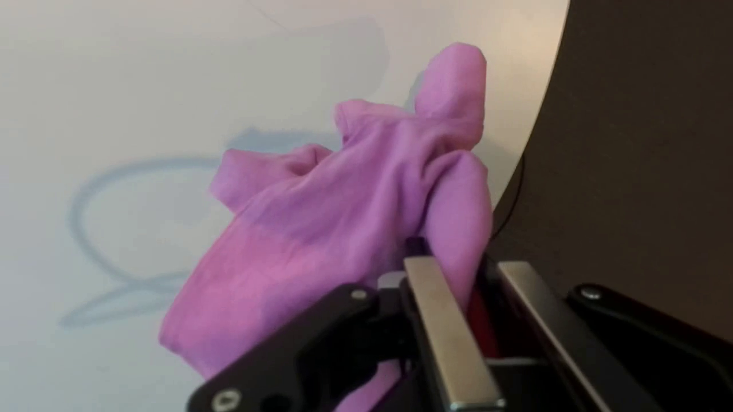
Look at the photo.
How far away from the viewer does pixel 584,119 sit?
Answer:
Looks like 136.0 centimetres.
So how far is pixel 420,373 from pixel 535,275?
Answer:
6.1 centimetres or so.
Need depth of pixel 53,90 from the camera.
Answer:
26.0 centimetres, roughly.
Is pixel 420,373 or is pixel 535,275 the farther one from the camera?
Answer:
It would be pixel 535,275.
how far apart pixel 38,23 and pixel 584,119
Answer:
Around 143.8 centimetres, point to point.
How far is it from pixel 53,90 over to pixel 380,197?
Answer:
Close to 23.3 centimetres.
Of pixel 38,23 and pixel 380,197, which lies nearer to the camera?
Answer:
Pixel 380,197 is the nearer one.
